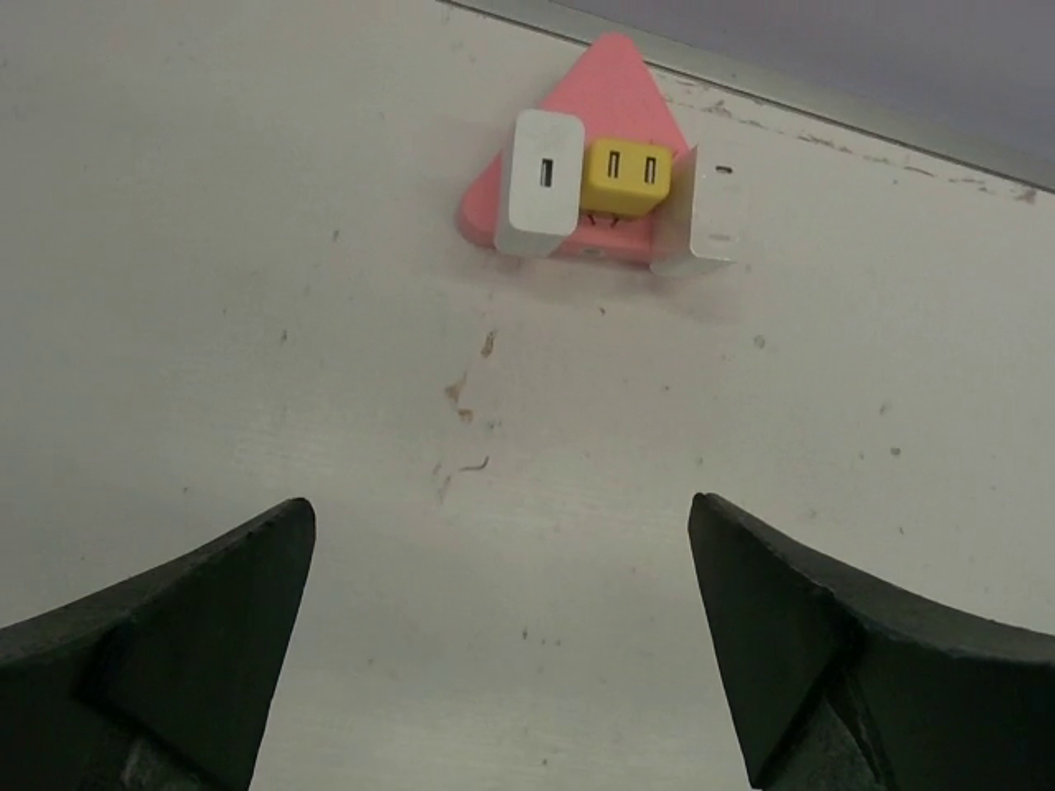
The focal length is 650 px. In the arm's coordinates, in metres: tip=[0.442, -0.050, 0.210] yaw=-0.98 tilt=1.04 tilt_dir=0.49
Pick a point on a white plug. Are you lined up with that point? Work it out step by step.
White plug: at (544, 152)
Going straight down, the gripper lands at: (455, 517)
Gap right in the picture: about 0.030 m
Gap up in the picture: about 0.156 m
Picture right, in the arm's axes = (cos(yaw), sin(yaw)) = (cos(-0.98), sin(-0.98)) = (0.557, -0.830)
Picture up, in the arm's axes = (-sin(yaw), cos(yaw)) = (0.830, 0.557)
Move = gap right * picture right + gap up * picture up = 0.030 * (0.557, -0.830) + 0.156 * (0.830, 0.557) = (0.146, 0.062) m
New position = tip + move = (0.442, -0.050) + (0.146, 0.062) = (0.588, 0.012) m
Length of the move = sqrt(0.146^2 + 0.062^2) = 0.159 m
Lined up (within 0.02 m)? 0.159 >= 0.02, so no
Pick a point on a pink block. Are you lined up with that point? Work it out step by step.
Pink block: at (610, 89)
Going straight down, the gripper lands at: (455, 517)
Gap right in the picture: about 0.073 m
Gap up in the picture: about 0.220 m
Picture right, in the arm's axes = (cos(yaw), sin(yaw)) = (cos(-0.98), sin(-0.98)) = (0.557, -0.830)
Picture up, in the arm's axes = (-sin(yaw), cos(yaw)) = (0.830, 0.557)
Move = gap right * picture right + gap up * picture up = 0.073 * (0.557, -0.830) + 0.220 * (0.830, 0.557) = (0.223, 0.062) m
New position = tip + move = (0.442, -0.050) + (0.223, 0.062) = (0.665, 0.012) m
Length of the move = sqrt(0.223^2 + 0.062^2) = 0.231 m
Lined up (within 0.02 m)? 0.231 >= 0.02, so no
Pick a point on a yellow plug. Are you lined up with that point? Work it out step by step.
Yellow plug: at (623, 172)
Going straight down, the gripper lands at: (455, 517)
Gap right in the picture: about 0.069 m
Gap up in the picture: about 0.156 m
Picture right, in the arm's axes = (cos(yaw), sin(yaw)) = (cos(-0.98), sin(-0.98)) = (0.557, -0.830)
Picture up, in the arm's axes = (-sin(yaw), cos(yaw)) = (0.830, 0.557)
Move = gap right * picture right + gap up * picture up = 0.069 * (0.557, -0.830) + 0.156 * (0.830, 0.557) = (0.168, 0.030) m
New position = tip + move = (0.442, -0.050) + (0.168, 0.030) = (0.610, -0.020) m
Length of the move = sqrt(0.168^2 + 0.030^2) = 0.171 m
Lined up (within 0.02 m)? 0.171 >= 0.02, so no
